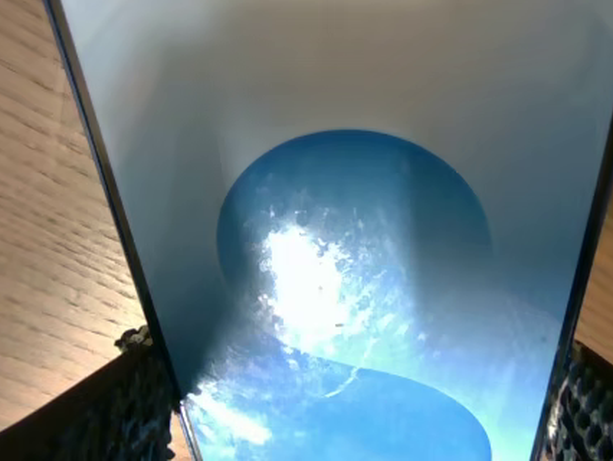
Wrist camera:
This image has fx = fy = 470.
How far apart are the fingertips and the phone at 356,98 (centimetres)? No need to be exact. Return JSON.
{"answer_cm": 6}
